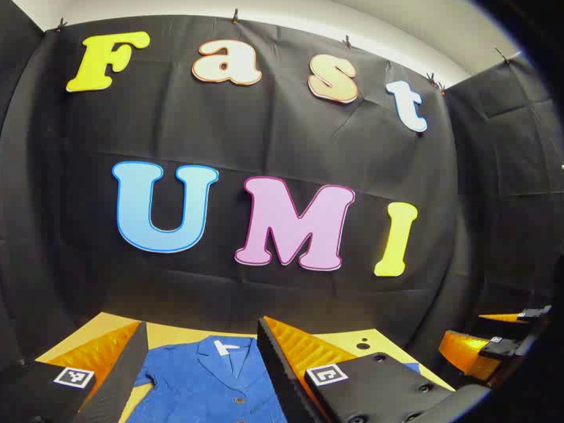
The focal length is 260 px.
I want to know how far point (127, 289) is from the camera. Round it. 0.71 metres
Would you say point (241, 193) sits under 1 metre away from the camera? Yep
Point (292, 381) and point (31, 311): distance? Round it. 1.02 metres
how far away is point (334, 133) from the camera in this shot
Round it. 0.82 metres
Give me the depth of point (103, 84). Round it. 0.59 metres
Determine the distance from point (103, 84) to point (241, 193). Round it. 0.64 metres
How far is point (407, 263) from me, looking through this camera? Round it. 0.94 metres
